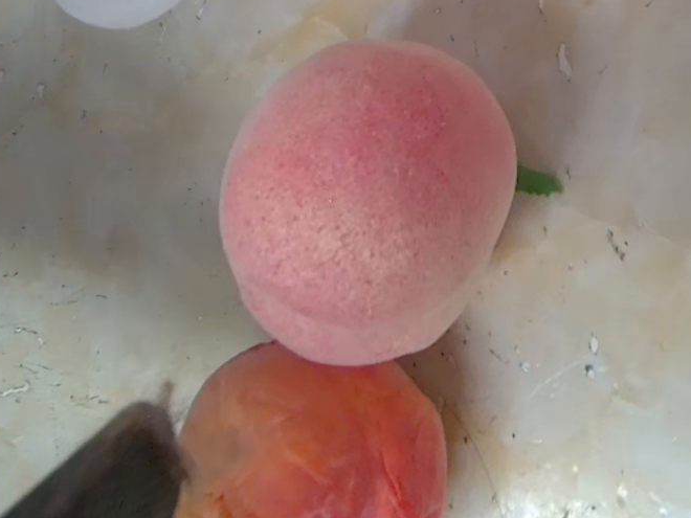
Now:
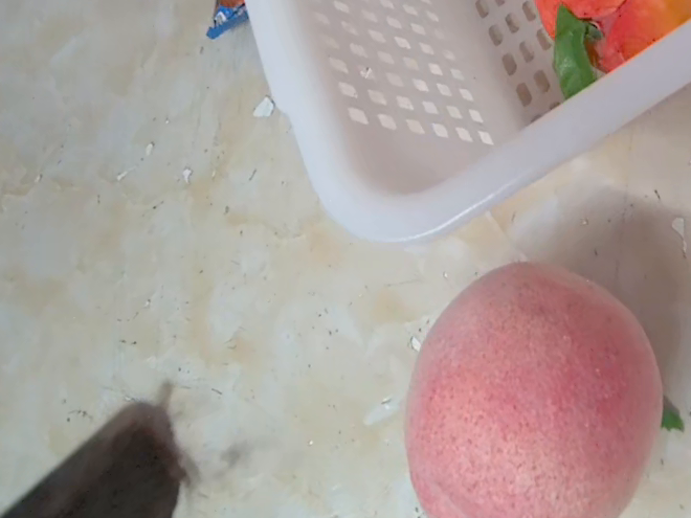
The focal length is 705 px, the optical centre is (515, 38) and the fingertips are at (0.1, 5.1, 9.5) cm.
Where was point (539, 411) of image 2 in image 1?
[336, 166]
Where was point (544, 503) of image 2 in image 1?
[358, 264]
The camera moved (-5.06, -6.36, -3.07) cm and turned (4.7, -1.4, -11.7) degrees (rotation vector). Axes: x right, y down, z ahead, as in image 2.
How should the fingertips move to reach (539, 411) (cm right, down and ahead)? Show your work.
Match in image 1: (336, 166)
Lens distortion: small, but non-square pixels can throw off triangulation
Estimated depth ≈ 19.5 cm
Right of the camera ≈ 0.7 cm
Down from the camera ≈ 9.6 cm
From the fingertips = (right, down, depth) − fingertips = (0.7, 9.6, 19.5) − (0.1, 5.1, 9.5) = (0.6, 4.5, 10.0) cm
Between the fingers? no
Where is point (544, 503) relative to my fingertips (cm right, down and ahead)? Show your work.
Match in image 1: (358, 264)
Lens distortion: small
With the camera's turn undone = (358, 264) rotated by (-4.7, 1.4, 11.7) degrees = (322, 292)
Parallax in x = 322 − 544 = -222 px
Pixels from centre = 322 − 515 = -193 px
Depth = (focal length × move right − pixels from centre × move ahead) ÷ parallax = (705 × (-5.06) − (-193) × (-3.07)) ÷ (-222) = (-3567.3 − 592.51) ÷ (-222) = -4159.81 ÷ (-222) = 18.7 cm
Right of the camera ≈ 0.8 cm
Down from the camera ≈ 11.5 cm
From the fingertips = (right, down, depth) − fingertips = (0.8, 11.5, 18.7) − (0.1, 5.1, 9.5) = (0.7, 6.4, 9.2) cm
Between the fingers? no
